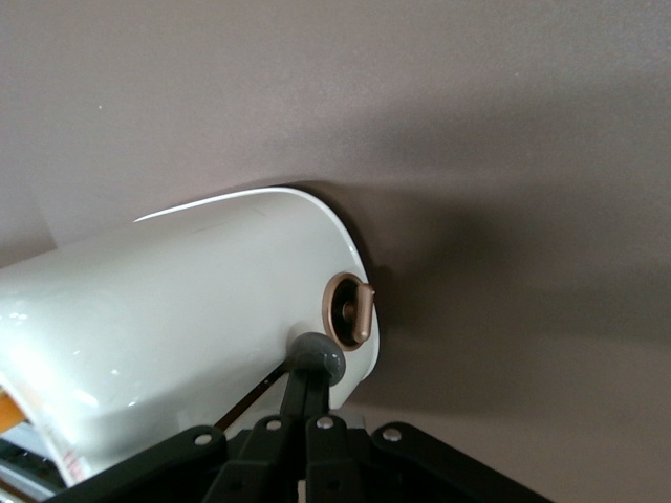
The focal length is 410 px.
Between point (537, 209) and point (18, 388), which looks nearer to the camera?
point (18, 388)

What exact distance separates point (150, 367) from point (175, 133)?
0.668 ft

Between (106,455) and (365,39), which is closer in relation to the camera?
(106,455)

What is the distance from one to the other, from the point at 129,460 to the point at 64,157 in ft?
1.19

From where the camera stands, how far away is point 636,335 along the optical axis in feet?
0.59

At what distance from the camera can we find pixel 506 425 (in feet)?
0.76

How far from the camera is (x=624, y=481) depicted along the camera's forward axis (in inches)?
8.15

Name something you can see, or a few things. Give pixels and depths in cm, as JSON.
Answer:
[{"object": "brown dial", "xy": [349, 311], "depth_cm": 20.3}, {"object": "grey round button", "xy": [320, 357], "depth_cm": 15.9}]

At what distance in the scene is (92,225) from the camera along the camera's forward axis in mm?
381

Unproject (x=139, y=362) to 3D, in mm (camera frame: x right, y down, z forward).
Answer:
(-62, 34, 125)

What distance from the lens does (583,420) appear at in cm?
20.7

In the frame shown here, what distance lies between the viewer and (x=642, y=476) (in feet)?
0.66

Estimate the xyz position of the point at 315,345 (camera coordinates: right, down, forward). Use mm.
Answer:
(-10, 37, 161)

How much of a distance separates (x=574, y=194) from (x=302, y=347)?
0.13 metres

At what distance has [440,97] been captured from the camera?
0.613 ft

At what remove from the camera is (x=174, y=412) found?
12.8 cm

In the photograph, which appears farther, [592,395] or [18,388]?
[592,395]

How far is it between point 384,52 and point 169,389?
0.17 meters
